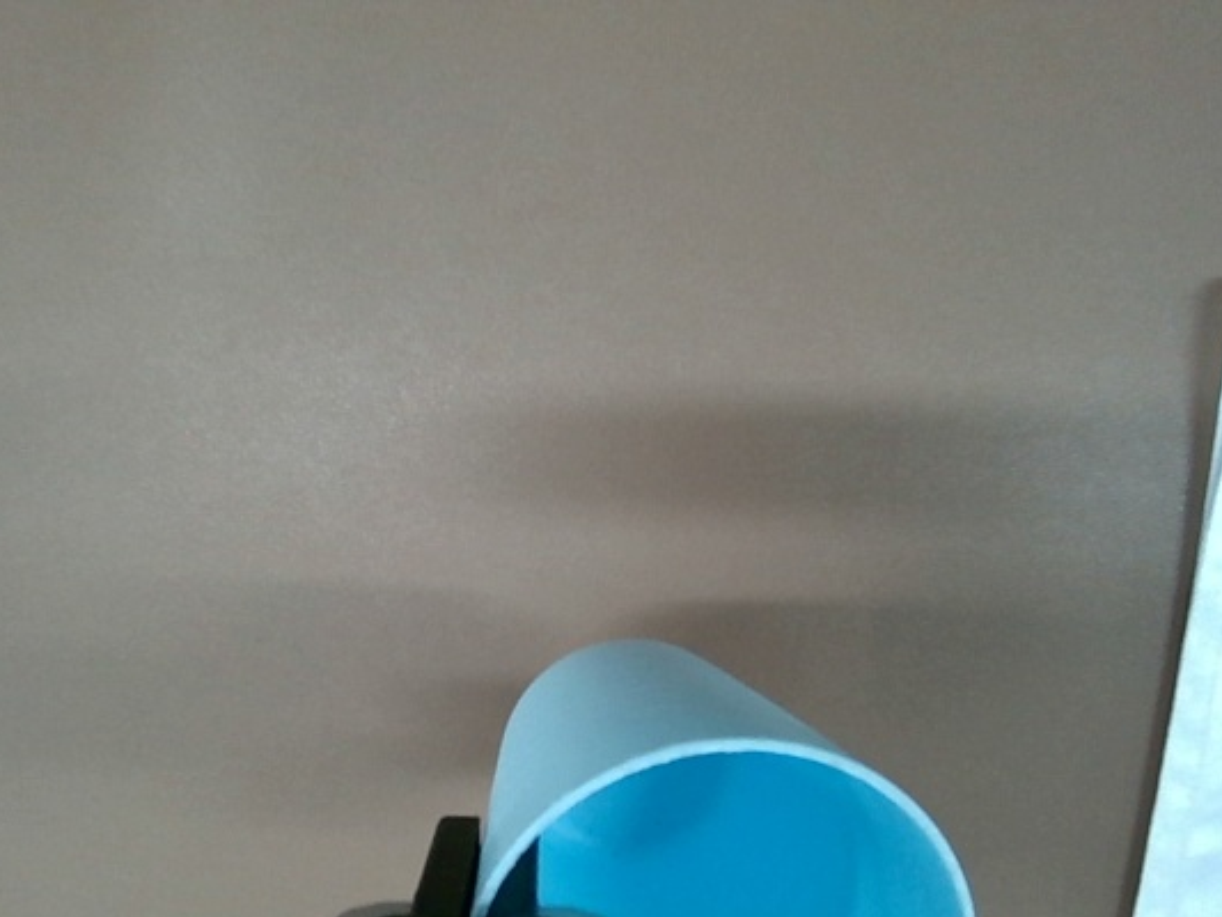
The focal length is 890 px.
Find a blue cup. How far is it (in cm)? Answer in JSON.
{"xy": [688, 814], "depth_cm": 22.2}
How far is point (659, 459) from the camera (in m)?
0.256
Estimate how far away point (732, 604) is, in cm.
26.0
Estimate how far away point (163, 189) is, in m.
0.255
